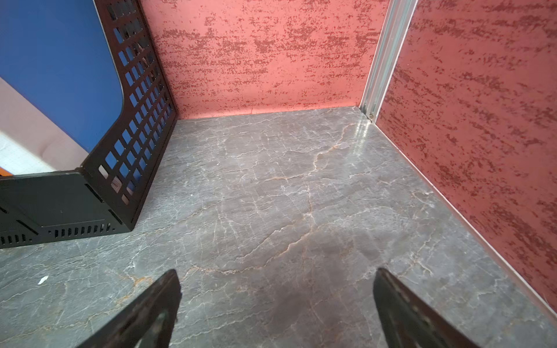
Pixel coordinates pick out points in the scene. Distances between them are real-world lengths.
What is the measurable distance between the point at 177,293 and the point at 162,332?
0.046 ft

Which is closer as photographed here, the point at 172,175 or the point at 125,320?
the point at 125,320

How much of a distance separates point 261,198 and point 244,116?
0.683 feet

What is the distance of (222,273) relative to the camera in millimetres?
194

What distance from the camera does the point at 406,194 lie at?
10.39 inches

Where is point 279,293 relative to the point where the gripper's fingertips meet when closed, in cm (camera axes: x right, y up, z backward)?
(0.4, -5.5, -8.6)

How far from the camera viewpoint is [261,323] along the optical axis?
16.5 centimetres

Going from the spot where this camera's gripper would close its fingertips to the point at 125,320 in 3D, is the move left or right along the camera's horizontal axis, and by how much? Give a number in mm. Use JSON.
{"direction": "left", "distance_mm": 50}

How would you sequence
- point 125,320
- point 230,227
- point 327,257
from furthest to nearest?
point 230,227
point 327,257
point 125,320

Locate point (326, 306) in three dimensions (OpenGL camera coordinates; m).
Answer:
(0.046, -0.113, -0.174)

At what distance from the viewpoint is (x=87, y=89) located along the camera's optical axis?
0.732ft

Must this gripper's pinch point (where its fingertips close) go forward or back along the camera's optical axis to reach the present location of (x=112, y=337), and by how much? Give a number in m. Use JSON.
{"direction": "back", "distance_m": 0.036}

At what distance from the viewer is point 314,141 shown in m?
0.351

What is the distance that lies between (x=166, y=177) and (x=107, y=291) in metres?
0.142

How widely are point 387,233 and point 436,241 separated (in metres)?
0.052

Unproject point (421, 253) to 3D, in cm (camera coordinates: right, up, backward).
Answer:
(15.6, -8.2, -20.7)

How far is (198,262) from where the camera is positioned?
0.202 metres

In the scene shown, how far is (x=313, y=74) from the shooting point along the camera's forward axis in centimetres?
41.3

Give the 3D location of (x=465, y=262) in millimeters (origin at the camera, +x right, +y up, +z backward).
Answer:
(196, -88, -201)

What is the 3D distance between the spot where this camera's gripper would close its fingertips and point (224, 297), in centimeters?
11.2

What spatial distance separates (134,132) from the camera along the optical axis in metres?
0.258

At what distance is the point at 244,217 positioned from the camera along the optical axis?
9.46 inches

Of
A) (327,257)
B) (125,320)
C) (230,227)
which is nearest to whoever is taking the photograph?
(125,320)

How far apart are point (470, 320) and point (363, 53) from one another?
422 millimetres

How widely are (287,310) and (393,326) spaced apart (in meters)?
0.115

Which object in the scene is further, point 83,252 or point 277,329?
point 83,252

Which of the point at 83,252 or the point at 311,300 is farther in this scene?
the point at 83,252
